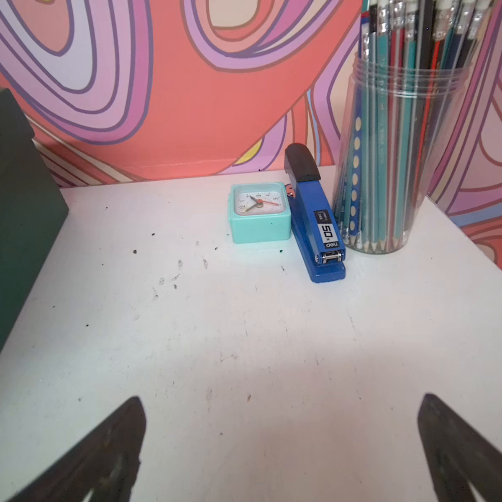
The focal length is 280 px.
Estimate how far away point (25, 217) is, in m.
0.239
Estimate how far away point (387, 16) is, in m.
0.177
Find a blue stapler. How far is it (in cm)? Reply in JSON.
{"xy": [315, 229], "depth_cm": 25.7}
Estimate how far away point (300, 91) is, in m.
0.379
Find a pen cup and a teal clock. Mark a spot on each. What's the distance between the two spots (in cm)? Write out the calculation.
Pen cup: pixel (402, 105), depth ≈ 20.1 cm
Teal clock: pixel (259, 215), depth ≈ 28.1 cm
Offset in the image plane ≈ 12.6 cm
Depth offset = 28.1 - 20.1 = 8.0 cm
Straight-line distance = √(offset in the image plane² + depth offset²) = √(12.6² + 8.0²) = 14.9 cm
